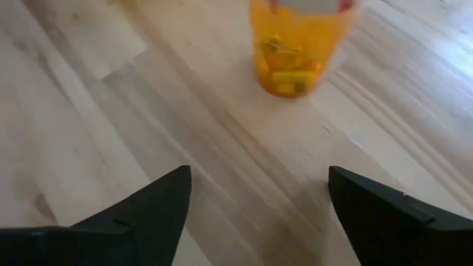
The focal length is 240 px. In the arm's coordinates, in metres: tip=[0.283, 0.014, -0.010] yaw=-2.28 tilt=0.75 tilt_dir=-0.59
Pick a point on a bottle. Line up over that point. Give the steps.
Bottle: at (302, 44)
Going straight down, the gripper lands at: (264, 177)
Offset right in the picture ≈ 0.017 m
Offset up in the picture ≈ 0.042 m
Picture right, in the arm's axes = (cos(yaw), sin(yaw)) = (cos(-2.28), sin(-2.28)) = (-0.651, -0.759)
Picture up, in the arm's axes = (-sin(yaw), cos(yaw)) = (0.759, -0.651)
Move = offset right × picture right + offset up × picture up = 0.017 × (-0.651, -0.759) + 0.042 × (0.759, -0.651) = (0.021, -0.040) m
New position = tip + move = (0.283, 0.014) + (0.021, -0.040) = (0.304, -0.026) m
Length of the move = √(0.021² + (-0.040)²) = 0.045 m
Lined up before the move (within 0.02 m)? 0.045 ≥ 0.02, so no
